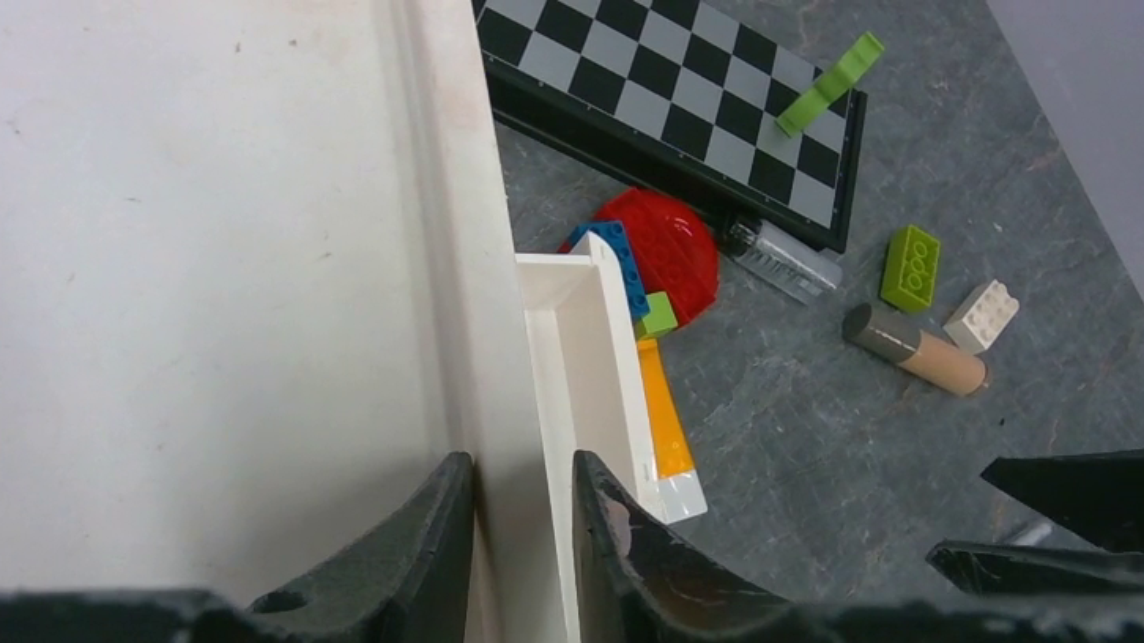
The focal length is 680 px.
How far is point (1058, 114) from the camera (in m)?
0.692
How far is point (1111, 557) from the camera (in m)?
0.249
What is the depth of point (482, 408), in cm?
15.2
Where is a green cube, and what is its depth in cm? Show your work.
Pixel: (914, 248)
Edges: (885, 264), (936, 273)
Size in the image = √((936 − 885)² + (273 − 264)²) = 52 px
Physical size ≈ 4.1 cm
Distance = focal length × physical size / size in the image = 680 × 4.1 / 52 = 53.6 cm
